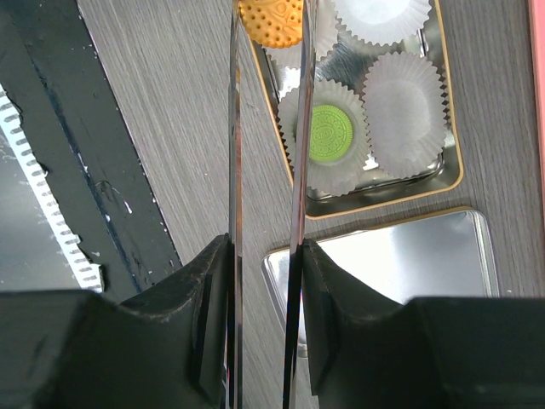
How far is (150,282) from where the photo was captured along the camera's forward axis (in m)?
0.350

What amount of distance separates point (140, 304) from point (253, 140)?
22.8 centimetres

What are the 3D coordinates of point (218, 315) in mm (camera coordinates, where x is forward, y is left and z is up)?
(105, 17, -35)

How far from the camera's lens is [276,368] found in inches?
14.10

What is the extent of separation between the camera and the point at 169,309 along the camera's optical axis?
0.221 ft

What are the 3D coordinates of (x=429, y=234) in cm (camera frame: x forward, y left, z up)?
(28.5, -13.4, -2.6)

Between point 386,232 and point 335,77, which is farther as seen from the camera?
point 386,232

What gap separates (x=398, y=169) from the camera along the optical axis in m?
0.254

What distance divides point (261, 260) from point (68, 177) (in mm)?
206

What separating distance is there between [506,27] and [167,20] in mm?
253

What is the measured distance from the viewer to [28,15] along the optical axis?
0.283m

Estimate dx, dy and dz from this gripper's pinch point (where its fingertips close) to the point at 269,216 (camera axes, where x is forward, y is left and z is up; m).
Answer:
(0.156, 0.001, 0.006)

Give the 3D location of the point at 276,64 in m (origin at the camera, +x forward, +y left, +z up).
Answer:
(0.264, -0.002, 0.111)

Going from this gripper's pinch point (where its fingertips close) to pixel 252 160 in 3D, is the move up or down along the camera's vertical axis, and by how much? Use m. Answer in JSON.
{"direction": "up", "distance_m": 0.056}

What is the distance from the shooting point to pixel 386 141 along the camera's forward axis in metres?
0.258

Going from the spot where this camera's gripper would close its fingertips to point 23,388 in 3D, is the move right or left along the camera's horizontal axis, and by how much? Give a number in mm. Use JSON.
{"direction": "left", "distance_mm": 20}

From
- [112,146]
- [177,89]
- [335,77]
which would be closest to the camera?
[335,77]

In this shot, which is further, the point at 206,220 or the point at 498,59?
the point at 206,220

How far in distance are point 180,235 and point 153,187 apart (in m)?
0.052

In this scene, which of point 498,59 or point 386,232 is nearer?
point 498,59

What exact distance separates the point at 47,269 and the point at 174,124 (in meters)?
0.230

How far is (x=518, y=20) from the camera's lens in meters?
0.229

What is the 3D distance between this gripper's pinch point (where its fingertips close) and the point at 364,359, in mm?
97

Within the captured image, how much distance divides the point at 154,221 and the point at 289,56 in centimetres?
19.8

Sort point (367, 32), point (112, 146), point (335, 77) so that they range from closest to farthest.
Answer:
point (367, 32) < point (335, 77) < point (112, 146)

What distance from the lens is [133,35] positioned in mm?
276

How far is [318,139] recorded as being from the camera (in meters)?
0.260
